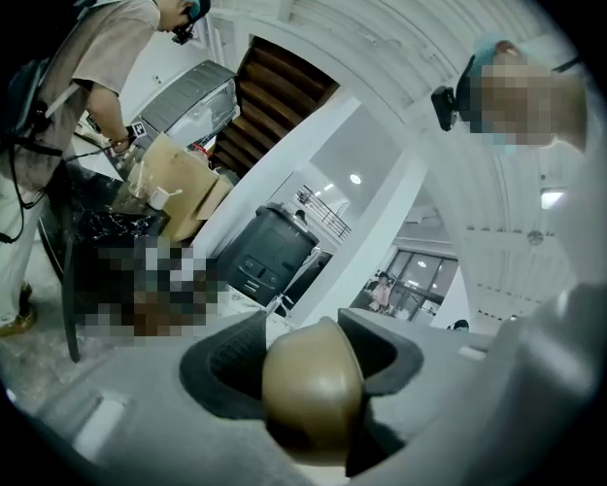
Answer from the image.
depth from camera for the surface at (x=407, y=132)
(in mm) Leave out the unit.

1036

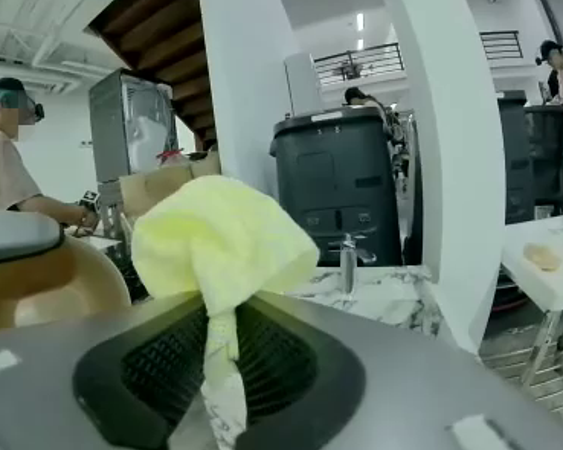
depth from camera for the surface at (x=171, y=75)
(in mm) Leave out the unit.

1929

